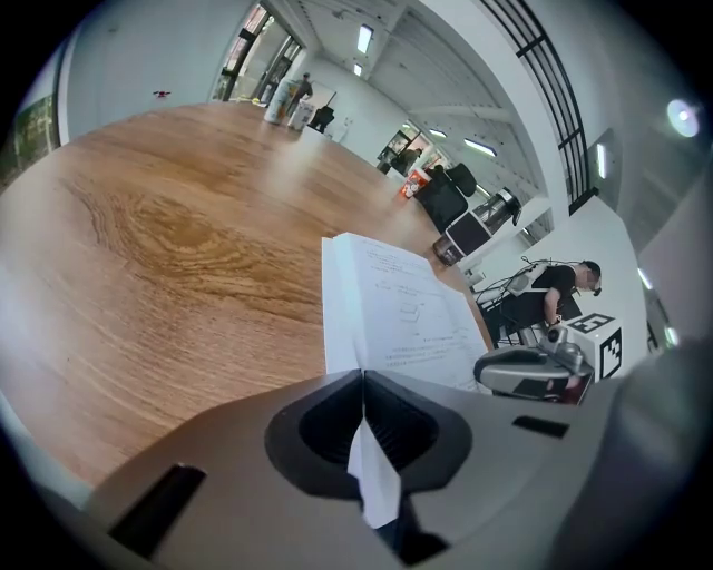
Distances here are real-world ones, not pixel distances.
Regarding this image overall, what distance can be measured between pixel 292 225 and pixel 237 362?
5.82 inches

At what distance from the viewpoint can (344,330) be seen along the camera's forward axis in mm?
140

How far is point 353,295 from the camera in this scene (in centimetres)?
16.5

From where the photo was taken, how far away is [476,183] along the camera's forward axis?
4.026 feet

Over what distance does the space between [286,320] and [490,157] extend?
5.302 metres

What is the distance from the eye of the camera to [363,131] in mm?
4629

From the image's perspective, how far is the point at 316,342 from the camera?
0.123 meters

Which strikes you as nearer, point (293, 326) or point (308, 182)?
point (293, 326)

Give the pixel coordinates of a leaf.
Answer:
(372, 490)

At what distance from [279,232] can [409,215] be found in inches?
18.51

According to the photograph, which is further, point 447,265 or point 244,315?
point 447,265

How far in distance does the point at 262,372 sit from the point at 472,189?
1894mm

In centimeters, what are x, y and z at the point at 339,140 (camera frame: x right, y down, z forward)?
(-73.7, -513.7, 481.6)

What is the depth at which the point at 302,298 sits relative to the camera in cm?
13.6

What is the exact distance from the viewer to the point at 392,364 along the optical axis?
138 mm

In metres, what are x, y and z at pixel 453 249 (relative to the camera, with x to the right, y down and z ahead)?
(0.246, -0.096, 0.404)

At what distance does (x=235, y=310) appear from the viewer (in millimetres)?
100

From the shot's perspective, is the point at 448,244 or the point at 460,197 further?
the point at 460,197
